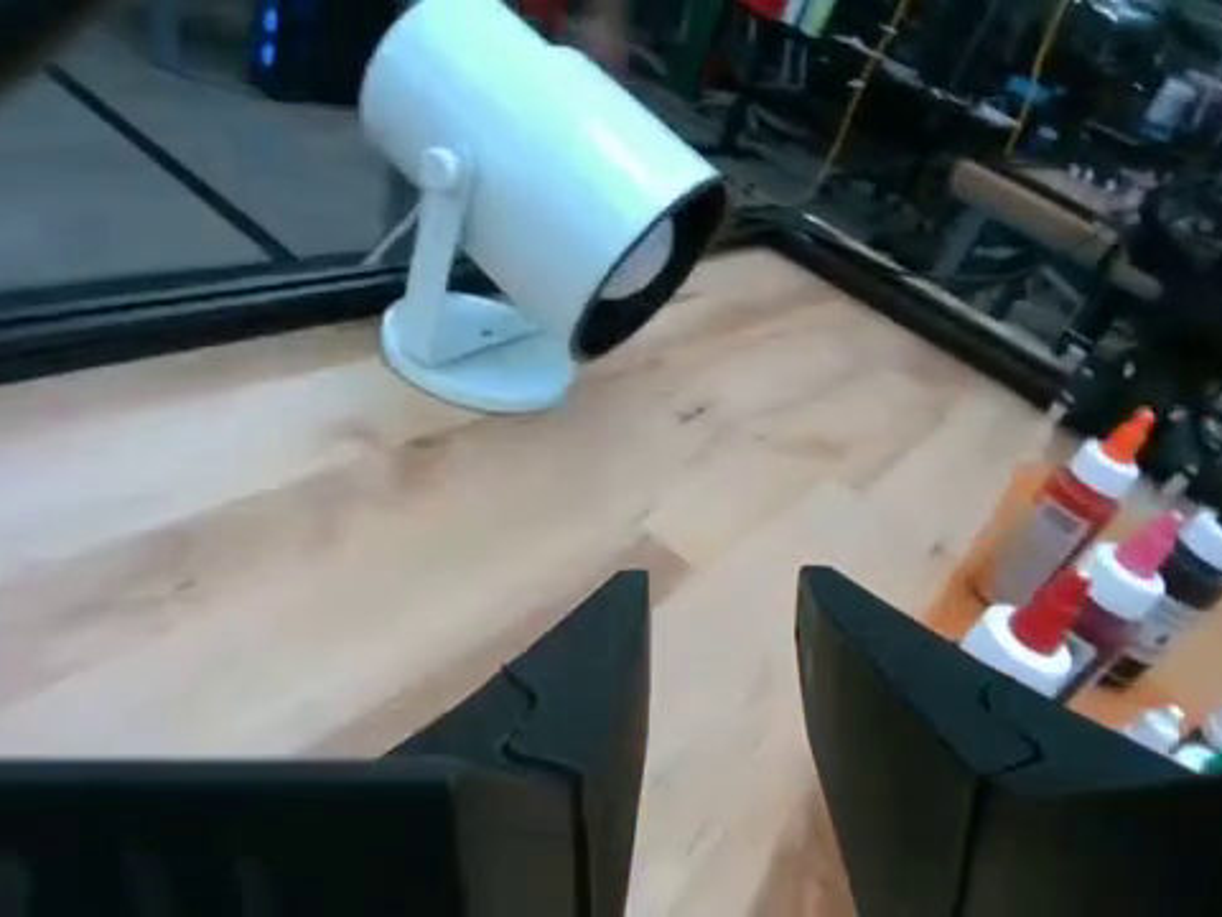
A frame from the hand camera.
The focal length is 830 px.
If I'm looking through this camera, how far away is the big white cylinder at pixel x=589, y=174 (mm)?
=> Approximately 336 mm.
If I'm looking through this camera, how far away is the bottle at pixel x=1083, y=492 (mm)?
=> Approximately 388 mm.
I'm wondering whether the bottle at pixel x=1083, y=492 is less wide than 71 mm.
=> Yes
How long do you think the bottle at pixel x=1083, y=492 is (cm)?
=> Somewhere around 11.8 cm.
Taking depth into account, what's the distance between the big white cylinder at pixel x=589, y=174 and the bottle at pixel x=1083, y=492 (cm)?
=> Roughly 26.9 cm in a straight line.
